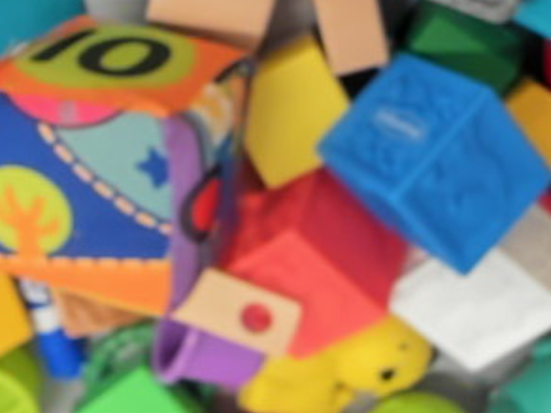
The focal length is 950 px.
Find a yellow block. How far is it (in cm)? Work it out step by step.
Position in the image: (297, 100)
Edge pixels: (263, 63), (320, 167)
Size in the image = √((320 - 263)² + (167 - 63)²) = 119 px
True size ≈ 4.8 cm
Depth = focal length × true size / size in the image = 950 × 4.8 / 119 = 38.3 cm
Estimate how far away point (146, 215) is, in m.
0.312
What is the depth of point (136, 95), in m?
0.308
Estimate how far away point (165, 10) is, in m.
0.368
